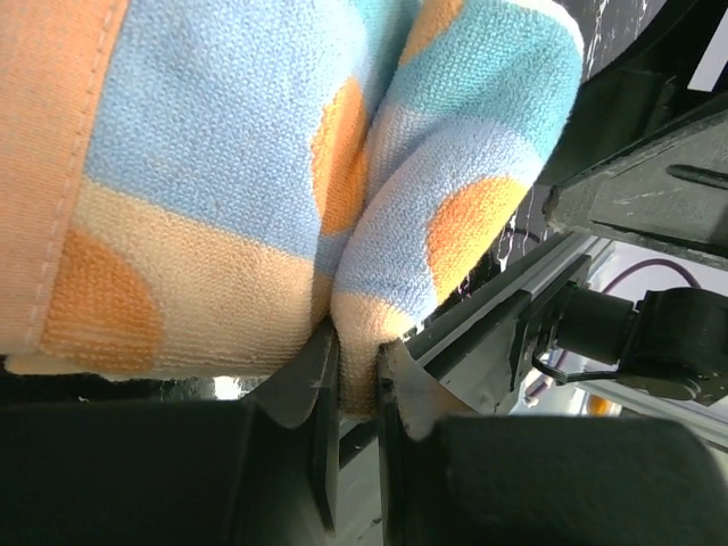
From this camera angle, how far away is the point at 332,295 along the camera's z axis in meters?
0.128

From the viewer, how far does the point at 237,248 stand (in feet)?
0.346

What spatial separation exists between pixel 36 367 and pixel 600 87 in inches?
8.16

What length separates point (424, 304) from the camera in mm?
123

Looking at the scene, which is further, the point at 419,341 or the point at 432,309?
the point at 419,341

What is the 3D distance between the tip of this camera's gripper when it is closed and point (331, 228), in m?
0.040

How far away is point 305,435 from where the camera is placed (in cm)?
6.1

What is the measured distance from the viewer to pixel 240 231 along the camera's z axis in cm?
10.5

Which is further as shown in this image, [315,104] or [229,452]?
[315,104]

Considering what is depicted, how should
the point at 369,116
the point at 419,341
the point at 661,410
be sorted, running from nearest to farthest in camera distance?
the point at 369,116 < the point at 419,341 < the point at 661,410

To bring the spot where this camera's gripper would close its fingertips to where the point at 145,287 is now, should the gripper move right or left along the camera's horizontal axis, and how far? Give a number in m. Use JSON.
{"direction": "left", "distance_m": 0.044}

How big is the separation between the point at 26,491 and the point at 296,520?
42 millimetres

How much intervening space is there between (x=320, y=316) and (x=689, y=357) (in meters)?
0.329

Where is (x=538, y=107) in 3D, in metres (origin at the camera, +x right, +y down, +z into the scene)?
(0.046, -0.045, 0.116)

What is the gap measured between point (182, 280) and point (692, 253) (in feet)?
0.469

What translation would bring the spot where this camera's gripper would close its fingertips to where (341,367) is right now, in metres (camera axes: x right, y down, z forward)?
(-0.005, 0.007, -0.022)

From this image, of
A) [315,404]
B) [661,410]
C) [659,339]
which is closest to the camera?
[315,404]

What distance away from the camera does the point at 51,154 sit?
7.7 cm

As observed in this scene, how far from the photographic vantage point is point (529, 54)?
114 millimetres

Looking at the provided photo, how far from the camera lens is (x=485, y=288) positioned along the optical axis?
29.5 cm

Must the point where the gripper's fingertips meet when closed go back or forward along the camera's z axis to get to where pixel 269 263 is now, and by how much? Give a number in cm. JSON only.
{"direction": "back", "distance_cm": 3.8}

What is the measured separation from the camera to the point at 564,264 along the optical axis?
44.0 centimetres

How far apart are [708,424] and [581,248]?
359 millimetres

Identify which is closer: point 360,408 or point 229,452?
point 229,452

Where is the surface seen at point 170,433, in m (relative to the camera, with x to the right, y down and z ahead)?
(-0.014, 0.011, 0.032)

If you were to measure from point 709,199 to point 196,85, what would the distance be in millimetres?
144

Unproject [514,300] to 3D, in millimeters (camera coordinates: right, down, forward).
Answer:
(120, 19, 356)
